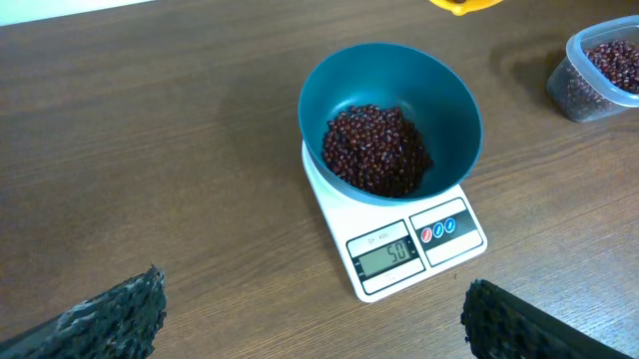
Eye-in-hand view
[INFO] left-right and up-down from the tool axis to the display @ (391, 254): Right by 7.2 centimeters, then down by 13.9 centimeters.
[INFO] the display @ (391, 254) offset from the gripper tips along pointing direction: 18.9 centimeters.
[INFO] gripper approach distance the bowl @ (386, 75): 29.6 centimeters.
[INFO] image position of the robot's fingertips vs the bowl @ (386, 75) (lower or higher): Lower.
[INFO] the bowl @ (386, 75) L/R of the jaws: Right.
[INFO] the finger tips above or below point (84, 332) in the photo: Above.
